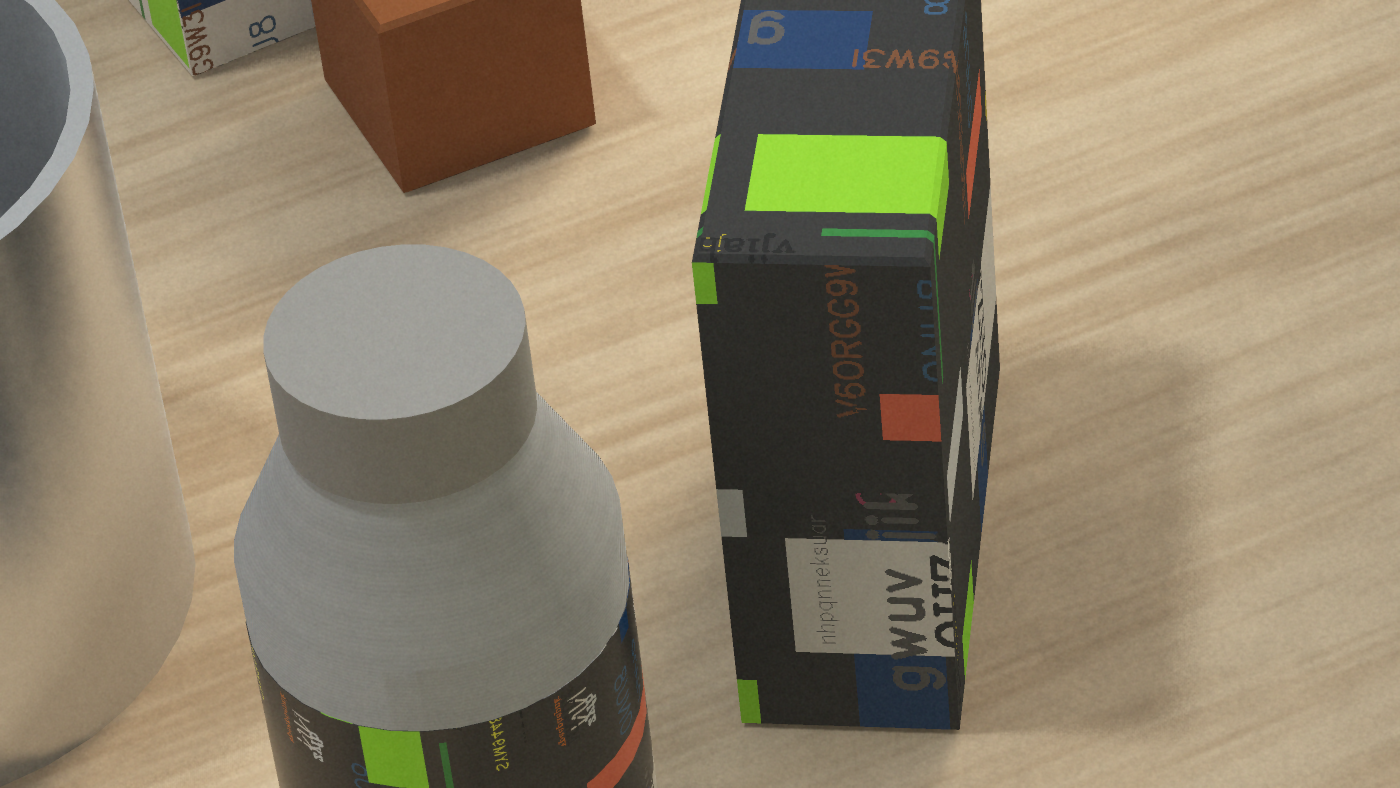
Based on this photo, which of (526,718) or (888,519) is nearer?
(526,718)

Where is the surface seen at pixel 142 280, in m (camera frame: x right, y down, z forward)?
(-0.084, -0.017, 0.705)

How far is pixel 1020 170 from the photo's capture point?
0.708m

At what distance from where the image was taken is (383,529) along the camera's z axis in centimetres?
53.4

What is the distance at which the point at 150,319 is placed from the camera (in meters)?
0.698

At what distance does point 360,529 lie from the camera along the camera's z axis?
53.5cm

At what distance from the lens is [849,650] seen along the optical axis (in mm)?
614

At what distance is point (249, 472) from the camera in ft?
2.204

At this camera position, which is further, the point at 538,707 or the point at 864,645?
the point at 864,645

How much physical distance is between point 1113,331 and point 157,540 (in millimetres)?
143

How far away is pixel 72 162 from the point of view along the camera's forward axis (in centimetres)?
59.1

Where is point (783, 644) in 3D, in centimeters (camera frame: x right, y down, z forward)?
(1.1, 3.3, 61.5)

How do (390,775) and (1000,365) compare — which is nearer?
(390,775)

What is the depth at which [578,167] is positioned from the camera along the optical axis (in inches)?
28.21

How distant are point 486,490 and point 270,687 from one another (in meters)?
0.041

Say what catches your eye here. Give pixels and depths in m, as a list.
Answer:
- box (850, 355): 0.579 m

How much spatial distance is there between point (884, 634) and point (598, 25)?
0.163 m
